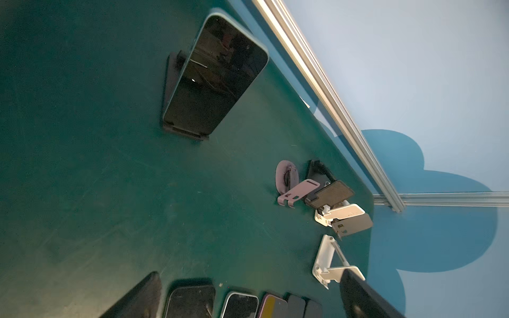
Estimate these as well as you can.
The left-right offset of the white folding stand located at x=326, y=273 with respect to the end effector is 18.7 centimetres right.
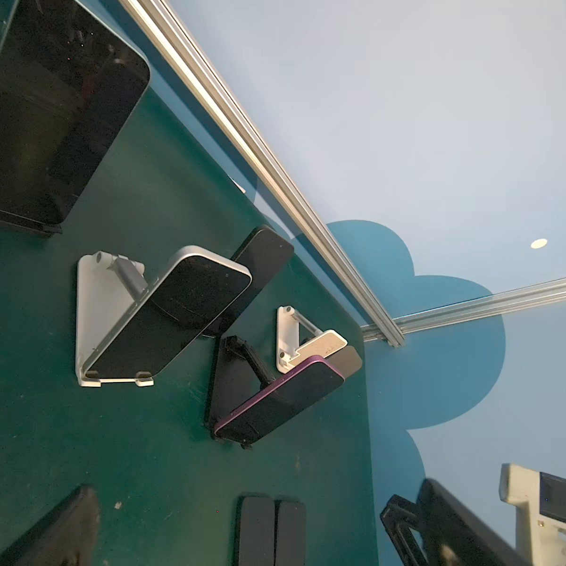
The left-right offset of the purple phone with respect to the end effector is 4.6 centimetres right.
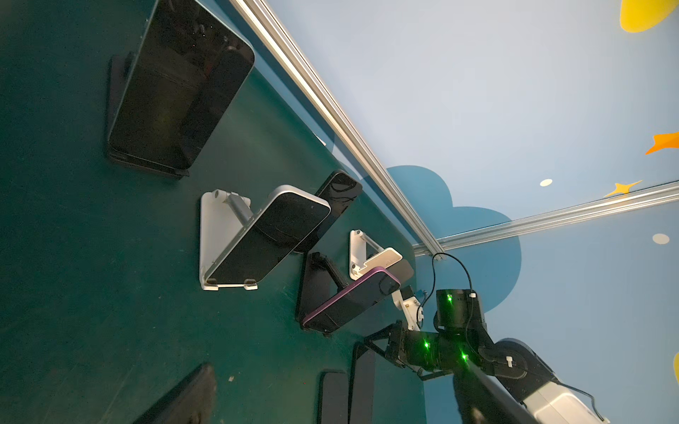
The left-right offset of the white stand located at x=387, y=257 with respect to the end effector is 11.3 centimetres right.
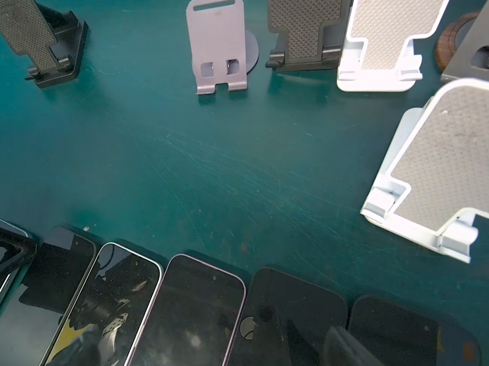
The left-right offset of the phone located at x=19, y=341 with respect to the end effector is 17.4 centimetres left.
